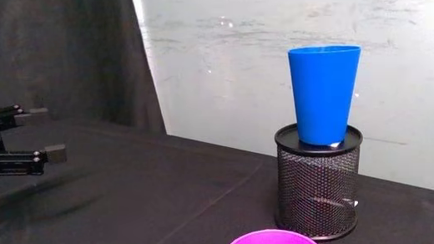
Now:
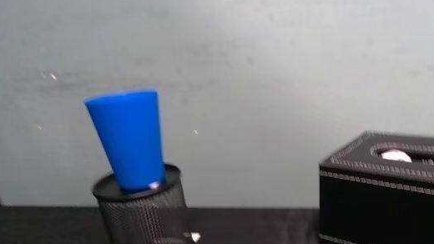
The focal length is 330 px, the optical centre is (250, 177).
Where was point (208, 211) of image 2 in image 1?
[366, 180]
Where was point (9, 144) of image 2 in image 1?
[184, 84]
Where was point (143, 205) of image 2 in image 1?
[320, 162]
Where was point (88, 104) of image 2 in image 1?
[289, 54]
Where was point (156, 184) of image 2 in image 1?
[336, 144]
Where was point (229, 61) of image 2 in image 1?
[416, 18]
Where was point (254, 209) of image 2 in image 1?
[419, 189]
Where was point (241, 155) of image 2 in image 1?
[403, 127]
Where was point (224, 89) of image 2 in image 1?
[401, 51]
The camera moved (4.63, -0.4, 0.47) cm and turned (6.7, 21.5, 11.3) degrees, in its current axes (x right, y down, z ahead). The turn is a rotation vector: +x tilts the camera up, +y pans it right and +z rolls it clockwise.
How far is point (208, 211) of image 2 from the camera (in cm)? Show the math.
In image 1: (366, 180)
Lens distortion: small
Corrected for the turn = (366, 180) rotated by (-6.7, -21.5, -11.3) degrees = (241, 208)
Parallax in x = 241 - 208 = 33 px
Pixels from centre = 241 - 250 = -9 px
Depth = (focal length * move right - pixels from centre * move ahead) / parallax = (330 * 4.63 - (-9) * 0.47) / 33 = (1527.9 - (-4.23)) / 33 = 1532.13 / 33 = 46.4 cm
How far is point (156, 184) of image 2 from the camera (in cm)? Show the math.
In image 1: (336, 144)
Lens distortion: small
Corrected for the turn = (336, 144) rotated by (-6.7, -21.5, -11.3) degrees = (207, 180)
Parallax in x = 207 - 156 = 51 px
Pixels from centre = 207 - 250 = -43 px
Depth = (focal length * move right - pixels from centre * move ahead) / parallax = (330 * 4.63 - (-43) * 0.47) / 51 = (1527.9 - (-20.21)) / 51 = 1548.11 / 51 = 30.4 cm
